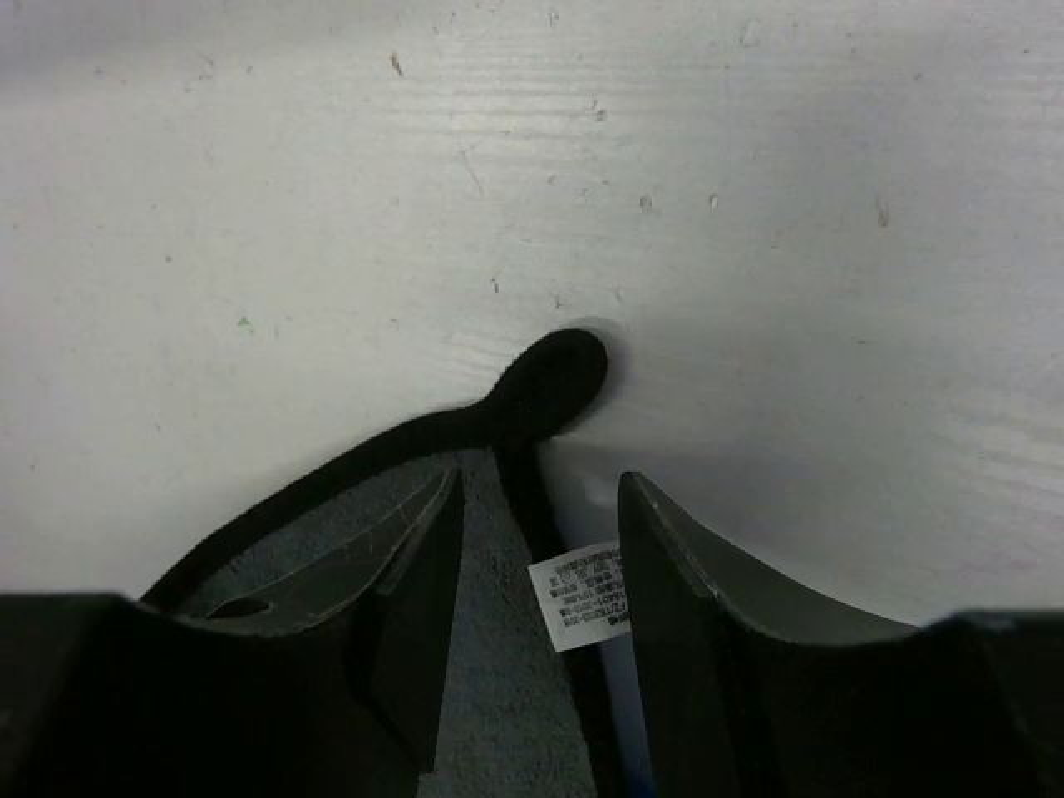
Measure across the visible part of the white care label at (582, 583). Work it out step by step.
Real size ≈ 2.2 cm
Edge pixels: (571, 551), (601, 640)
Apparent size = √((601 − 571)² + (640 − 551)²) = 94 px
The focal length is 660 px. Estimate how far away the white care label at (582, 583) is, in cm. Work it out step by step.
Distance = focal length × real size / apparent size = 660 × 2.2 / 94 = 15.4 cm
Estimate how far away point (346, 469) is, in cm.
18.7
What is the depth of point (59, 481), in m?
0.267
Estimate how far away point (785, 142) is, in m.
0.120
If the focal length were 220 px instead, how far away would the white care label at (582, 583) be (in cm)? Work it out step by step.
Distance = focal length × real size / apparent size = 220 × 2.2 / 94 = 5.1 cm
